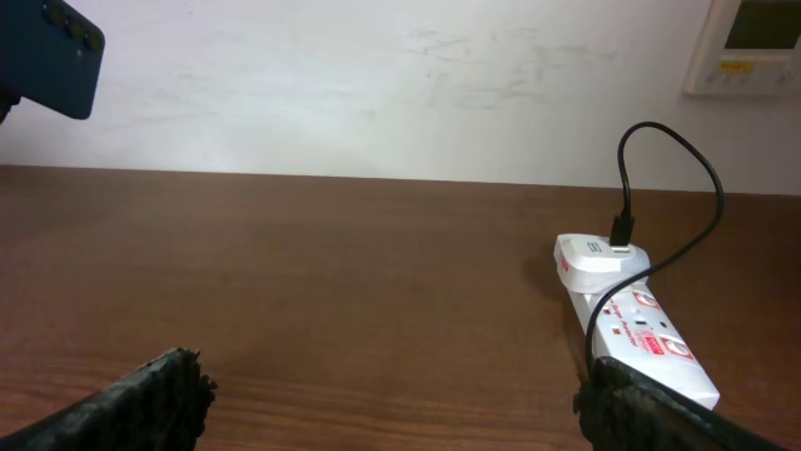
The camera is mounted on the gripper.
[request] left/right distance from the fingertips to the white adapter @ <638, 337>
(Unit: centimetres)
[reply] 18.0 cm right
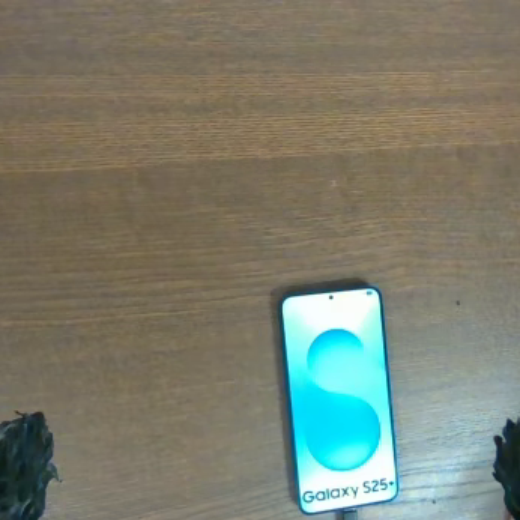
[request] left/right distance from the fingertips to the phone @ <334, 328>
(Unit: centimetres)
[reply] 3.7 cm right
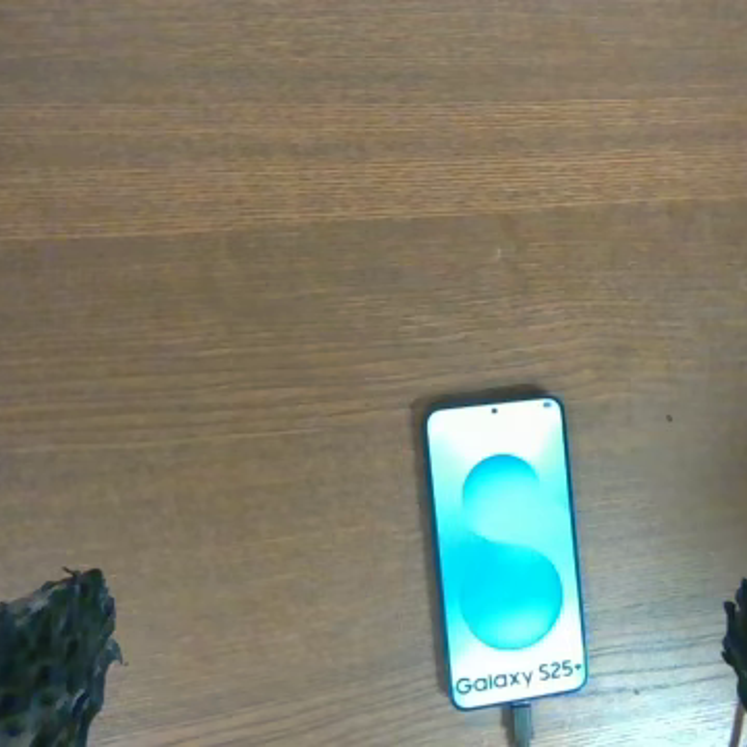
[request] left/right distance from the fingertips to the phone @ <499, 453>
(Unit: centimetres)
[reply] 3.5 cm right
